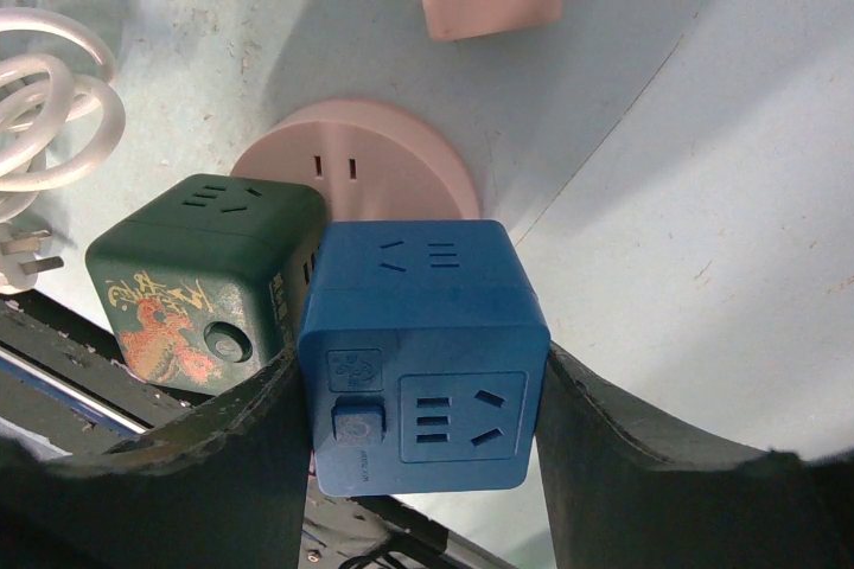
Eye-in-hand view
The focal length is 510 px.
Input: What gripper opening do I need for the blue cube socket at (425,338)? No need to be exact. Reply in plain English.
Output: A grasp on the blue cube socket at (425,338) requires a jaw opening of about 57 millimetres.
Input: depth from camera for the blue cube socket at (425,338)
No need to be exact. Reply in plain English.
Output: From the viewpoint of this photo, the blue cube socket at (425,338) is 115 millimetres away.
